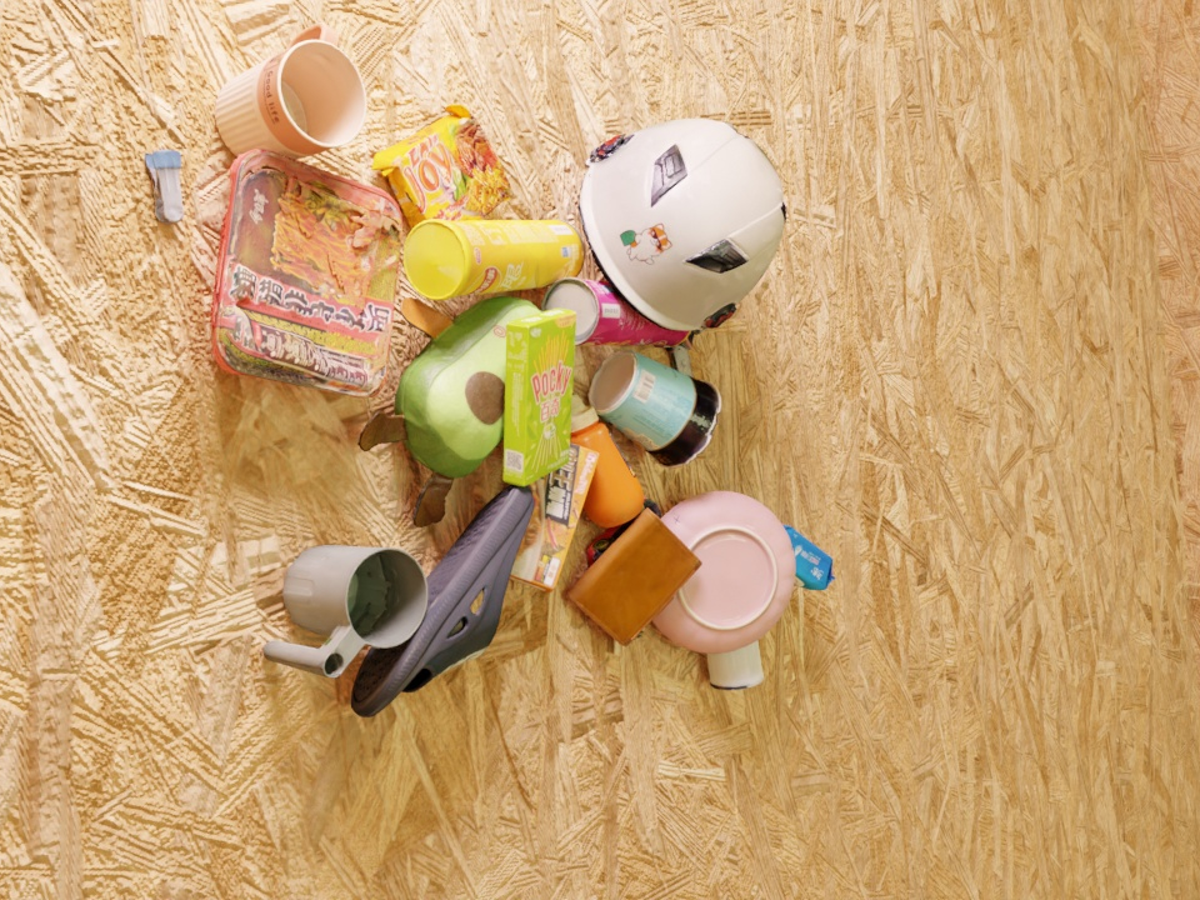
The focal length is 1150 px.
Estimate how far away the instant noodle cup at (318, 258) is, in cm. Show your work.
Opposite edges: (305, 163), (305, 386)
Physical span across the view ≈ 18.7 cm
Span in pixels = 386 - 163 = 223 px
Depth = focal length · physical span / span in pixels = 1150 · 18.7 / 223 = 96.4 cm
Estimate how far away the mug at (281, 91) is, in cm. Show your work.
Opposite edges: (228, 148), (355, 65)
Physical span across the view ≈ 12.5 cm
Span in pixels = √((355 - 228)² + (148 - 65)²) = 152 px
Depth = focal length · physical span / span in pixels = 1150 · 12.5 / 152 = 94.6 cm
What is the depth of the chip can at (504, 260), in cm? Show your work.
Opposite edges: (402, 260), (582, 260)
Physical span across the view ≈ 17.3 cm
Span in pixels = 582 - 402 = 180 px
Depth = focal length · physical span / span in pixels = 1150 · 17.3 / 180 = 110.5 cm
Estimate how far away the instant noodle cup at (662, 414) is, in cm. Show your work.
Opposite edges: (591, 382), (712, 436)
Physical span across the view ≈ 14.7 cm
Span in pixels = √((712 - 591)² + (436 - 382)²) = 133 px
Depth = focal length · physical span / span in pixels = 1150 · 14.7 / 133 = 127.1 cm
